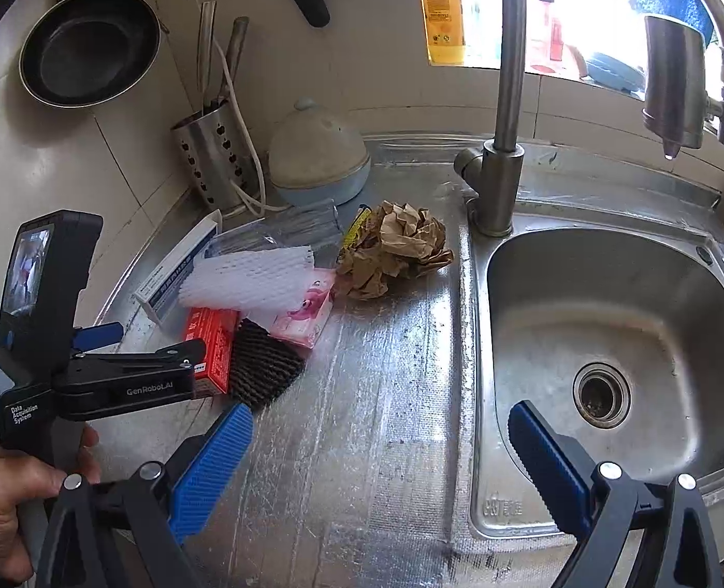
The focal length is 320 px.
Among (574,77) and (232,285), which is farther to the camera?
(574,77)

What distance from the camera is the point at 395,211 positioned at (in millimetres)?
266

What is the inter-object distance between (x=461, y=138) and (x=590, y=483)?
1.575ft

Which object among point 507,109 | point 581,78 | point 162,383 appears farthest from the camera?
point 581,78

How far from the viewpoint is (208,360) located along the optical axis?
236 millimetres

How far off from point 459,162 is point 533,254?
0.16 meters

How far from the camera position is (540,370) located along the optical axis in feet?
1.36

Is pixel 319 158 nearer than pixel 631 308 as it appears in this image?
Yes

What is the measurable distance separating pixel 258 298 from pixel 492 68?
426mm

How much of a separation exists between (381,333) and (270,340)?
0.10 meters

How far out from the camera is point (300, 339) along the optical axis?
269mm

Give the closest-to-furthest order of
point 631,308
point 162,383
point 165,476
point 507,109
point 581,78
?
point 165,476 < point 162,383 < point 507,109 < point 581,78 < point 631,308

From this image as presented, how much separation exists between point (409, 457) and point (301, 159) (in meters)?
0.35

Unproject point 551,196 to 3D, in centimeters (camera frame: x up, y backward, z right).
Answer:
(14.4, -38.1, 26.6)

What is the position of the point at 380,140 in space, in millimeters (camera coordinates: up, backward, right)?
(241, -456, 26)

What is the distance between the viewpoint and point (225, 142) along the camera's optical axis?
0.39 metres

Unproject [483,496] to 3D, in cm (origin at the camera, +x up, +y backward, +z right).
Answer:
(-14.7, -18.5, 8.8)

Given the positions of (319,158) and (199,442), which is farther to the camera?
(319,158)

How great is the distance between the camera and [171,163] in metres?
0.42

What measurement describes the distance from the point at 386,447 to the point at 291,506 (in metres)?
0.09

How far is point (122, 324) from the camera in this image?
34.1 cm

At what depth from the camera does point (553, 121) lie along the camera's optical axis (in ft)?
1.21

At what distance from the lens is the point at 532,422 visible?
8.4 cm
